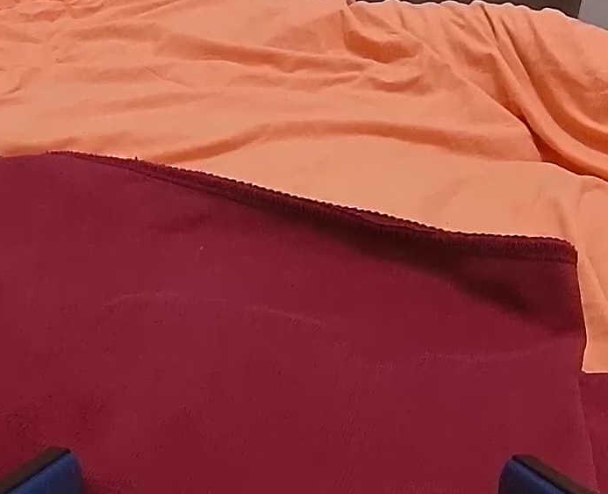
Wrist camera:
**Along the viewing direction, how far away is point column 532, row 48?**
around 0.749 m

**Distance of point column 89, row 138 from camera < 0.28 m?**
no

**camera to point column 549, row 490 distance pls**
around 0.108 m

